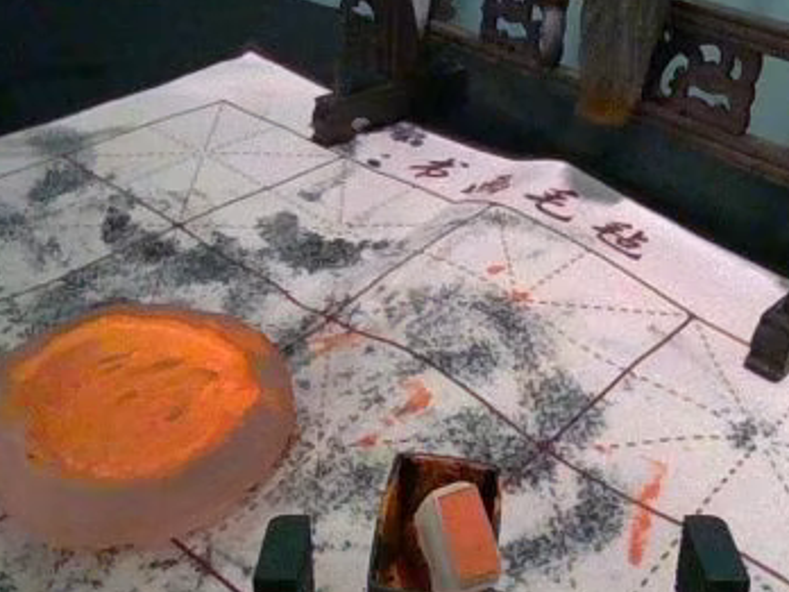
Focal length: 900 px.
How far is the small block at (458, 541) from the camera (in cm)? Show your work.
Real span ≈ 1.5 cm
Endpoints: (422, 552), (493, 531)
Apparent span = √((493 − 422)² + (552 − 531)²) = 74 px
Distance from the camera = focal length × real span ÷ apparent span = 900 × 1.5 ÷ 74 = 18.2 cm
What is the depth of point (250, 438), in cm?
26.3
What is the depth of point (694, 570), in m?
0.153
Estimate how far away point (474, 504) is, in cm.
17.7
